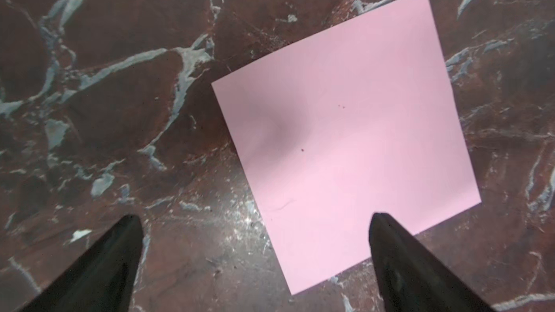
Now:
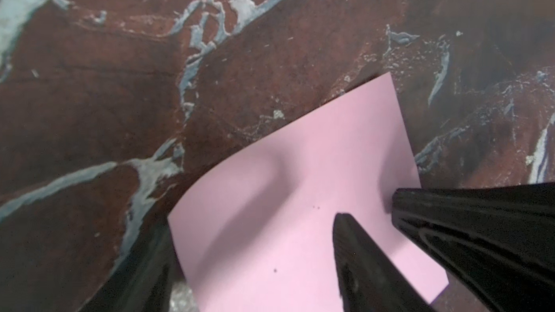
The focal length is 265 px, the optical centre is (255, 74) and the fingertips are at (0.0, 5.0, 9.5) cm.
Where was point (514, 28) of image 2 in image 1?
out of view
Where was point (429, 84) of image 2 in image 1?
out of view
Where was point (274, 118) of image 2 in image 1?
[288, 21]
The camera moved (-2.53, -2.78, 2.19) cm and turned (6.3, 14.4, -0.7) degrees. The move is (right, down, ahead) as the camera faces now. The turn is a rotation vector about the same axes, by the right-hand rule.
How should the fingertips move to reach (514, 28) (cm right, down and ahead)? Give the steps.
In image 1: out of view, so can't triangulate
Estimated depth ~ 17.7 cm
Right of the camera ~ 17.4 cm
Down from the camera ~ -2.9 cm
From the fingertips = (right, down, depth) - fingertips = (17.4, -2.9, 17.7) - (0.0, 5.0, 9.5) = (17.4, -7.9, 8.2) cm
Would closing now pinch that exact spot? no
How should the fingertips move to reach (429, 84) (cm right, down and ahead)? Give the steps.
In image 1: out of view, so can't triangulate
Estimated depth ~ 14.8 cm
Right of the camera = (x - centre x) * depth / focal length = (429 - 255) * 14.8 / 265 = 9.7 cm
Down from the camera = (y - centre y) * depth / focal length = (84 - 74) * 14.8 / 265 = 0.6 cm
From the fingertips = (right, down, depth) - fingertips = (9.7, 0.6, 14.8) - (0.0, 5.0, 9.5) = (9.7, -4.4, 5.3) cm
Would closing now pinch that exact spot? no
